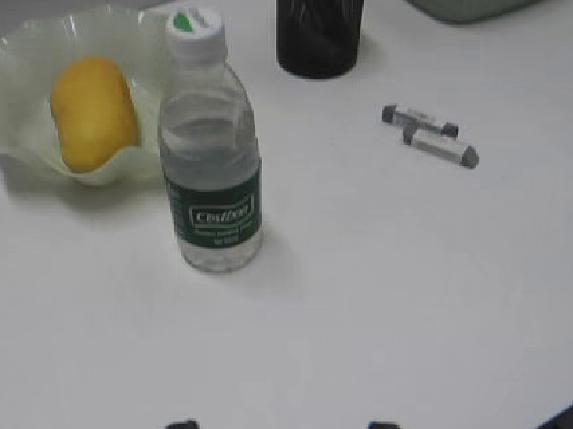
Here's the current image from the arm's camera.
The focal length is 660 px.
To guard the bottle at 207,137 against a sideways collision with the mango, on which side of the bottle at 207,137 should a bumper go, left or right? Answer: Left
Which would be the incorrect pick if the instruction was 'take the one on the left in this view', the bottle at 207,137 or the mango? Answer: The bottle
